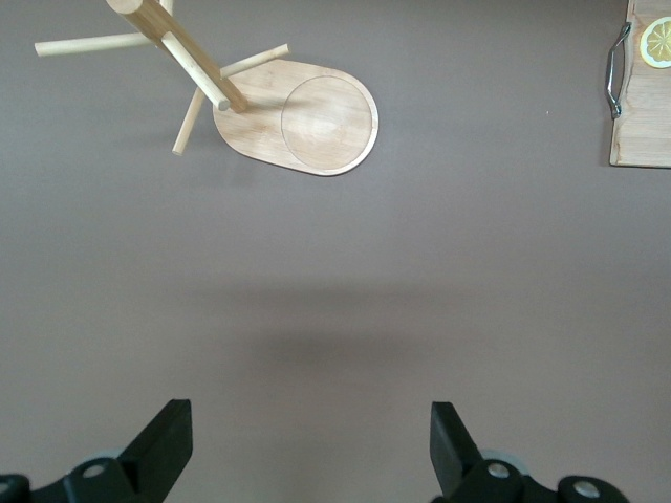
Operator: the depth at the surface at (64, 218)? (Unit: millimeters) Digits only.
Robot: 556
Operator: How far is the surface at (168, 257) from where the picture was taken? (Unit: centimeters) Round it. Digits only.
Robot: 56
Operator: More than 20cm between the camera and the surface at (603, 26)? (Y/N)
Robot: Y
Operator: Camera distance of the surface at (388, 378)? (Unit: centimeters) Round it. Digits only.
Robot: 58
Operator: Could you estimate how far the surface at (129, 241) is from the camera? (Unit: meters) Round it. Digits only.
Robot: 0.56
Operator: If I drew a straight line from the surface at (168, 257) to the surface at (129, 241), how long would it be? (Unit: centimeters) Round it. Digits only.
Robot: 6
